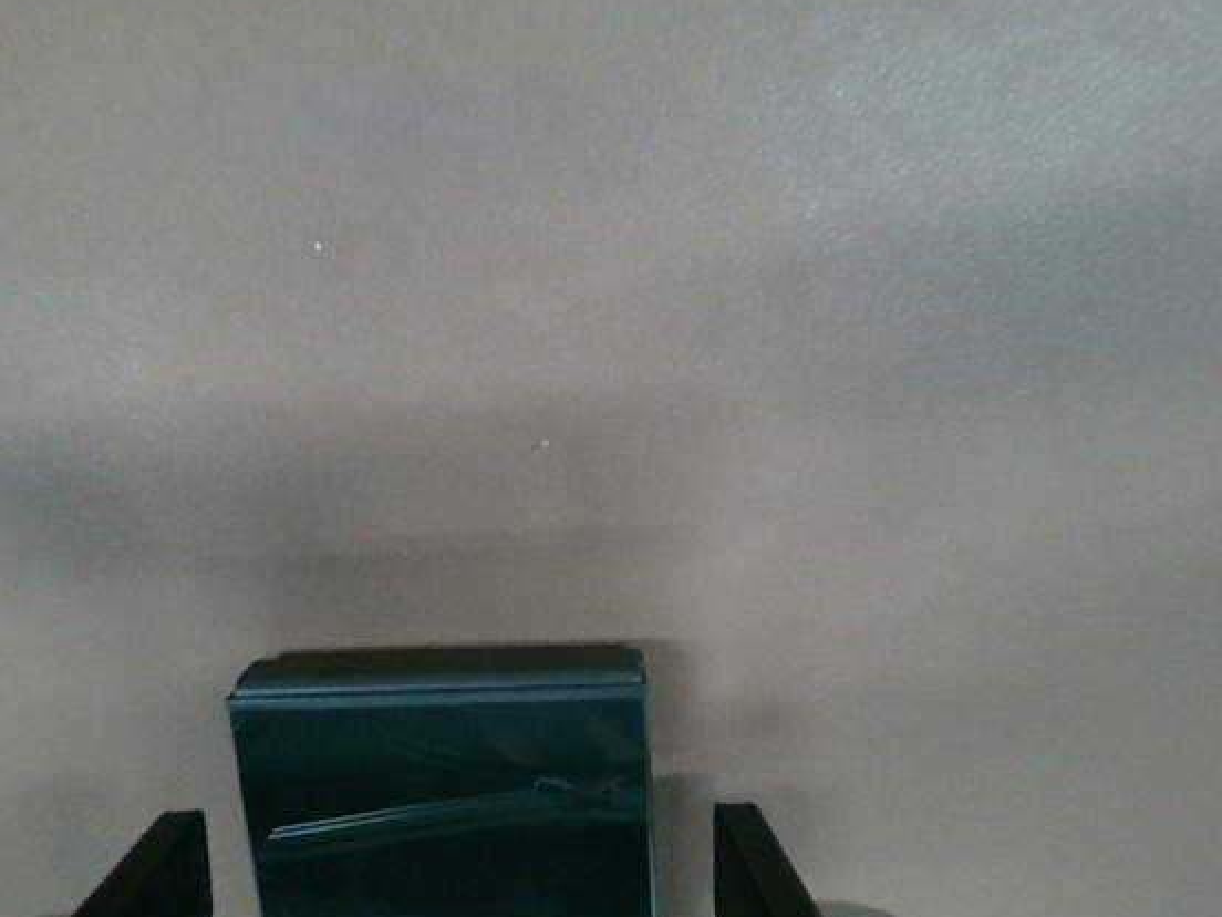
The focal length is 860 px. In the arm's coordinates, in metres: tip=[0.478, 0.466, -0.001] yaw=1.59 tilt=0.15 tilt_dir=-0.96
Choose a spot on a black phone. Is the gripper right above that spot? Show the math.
Black phone: pixel (448, 818)
Going straight down, the gripper lands at: (462, 822)
Gap right in the picture ≈ 0.002 m
Gap up in the picture ≈ 0.016 m
Picture right, in the arm's axes = (cos(yaw), sin(yaw)) = (cos(1.59), sin(1.59)) = (-0.019, 1.000)
Picture up, in the arm's axes = (-sin(yaw), cos(yaw)) = (-1.000, -0.019)
Move = gap right · picture right + gap up · picture up = 0.002 · (-0.019, 1.000) + 0.016 · (-1.000, -0.019) = (-0.016, 0.002) m
Target = tip + move = (0.478, 0.466) + (-0.016, 0.002) = (0.462, 0.468) m
Length of the move = √((-0.016)² + 0.002²) = 0.016 m
Lined up (within 0.02 m)? 0.016 < 0.02, so yes
